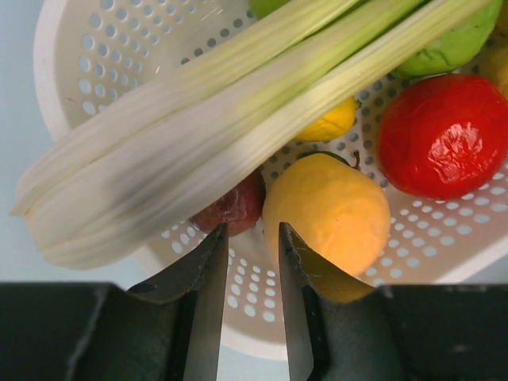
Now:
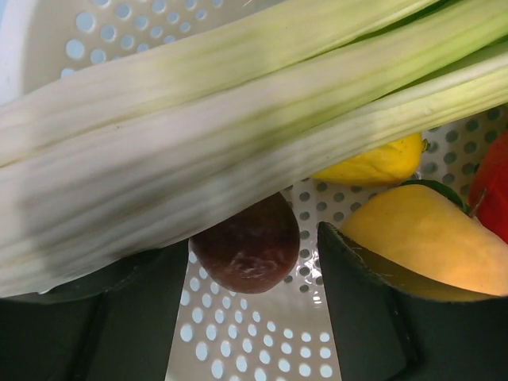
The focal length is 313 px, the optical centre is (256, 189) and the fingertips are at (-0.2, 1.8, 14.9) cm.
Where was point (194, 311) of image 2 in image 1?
[174, 244]
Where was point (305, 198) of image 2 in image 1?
[273, 160]
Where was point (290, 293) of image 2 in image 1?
[257, 236]
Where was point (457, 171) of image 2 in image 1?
[372, 120]
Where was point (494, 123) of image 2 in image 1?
[392, 83]
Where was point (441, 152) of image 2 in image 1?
[362, 108]
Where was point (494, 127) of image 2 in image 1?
[393, 86]
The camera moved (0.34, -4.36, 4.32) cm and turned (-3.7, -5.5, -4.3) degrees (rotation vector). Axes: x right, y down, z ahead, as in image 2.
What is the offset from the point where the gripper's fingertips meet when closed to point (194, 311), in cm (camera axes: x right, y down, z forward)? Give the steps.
In image 1: (174, 244)
Lens distortion: small
Corrected for the turn = (174, 244) rotated by (3.7, 5.5, 4.3) degrees = (203, 217)
Shift in y = 217 − 311 = -94 px
Pixels from centre = 217 − 189 = 28 px
Depth = (focal length × move down − pixels from centre × move ahead) ÷ shift = (313 × (-4.36) − 28 × 4.32) ÷ (-94) = (-1364.68 − 120.96) ÷ (-94) = -1485.64 ÷ (-94) = 15.8 cm
Right of the camera = (x − centre x) × depth ÷ focal length = (194 − 256) × 15.8 ÷ 313 = -3.1 cm
Down from the camera = (y − centre y) × depth ÷ focal length = (311 − 189) × 15.8 ÷ 313 = 6.2 cm
From the fingertips = (right, down, depth) − fingertips = (-3.1, 6.2, 15.8) − (-0.2, 1.8, 14.9) = (-2.9, 4.4, 0.9) cm
Is that point where the fingertips would close? no
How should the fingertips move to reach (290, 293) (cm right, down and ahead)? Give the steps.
In image 1: (257, 236)
Lens distortion: small
Corrected for the turn = (257, 236) rotated by (3.7, 5.5, 4.3) degrees = (284, 217)
Shift in y = 217 − 293 = -76 px
Pixels from centre = 217 − 189 = 28 px
Depth = (focal length × move down − pixels from centre × move ahead) ÷ shift = (313 × (-4.36) − 28 × 4.32) ÷ (-76) = (-1364.68 − 120.96) ÷ (-76) = -1485.64 ÷ (-76) = 19.5 cm
Right of the camera = (x − centre x) × depth ÷ focal length = (290 − 256) × 19.5 ÷ 313 = 2.1 cm
Down from the camera = (y − centre y) × depth ÷ focal length = (293 − 189) × 19.5 ÷ 313 = 6.5 cm
From the fingertips = (right, down, depth) − fingertips = (2.1, 6.5, 19.5) − (-0.2, 1.8, 14.9) = (2.3, 4.7, 4.6) cm
Is that point where the fingertips would close? no
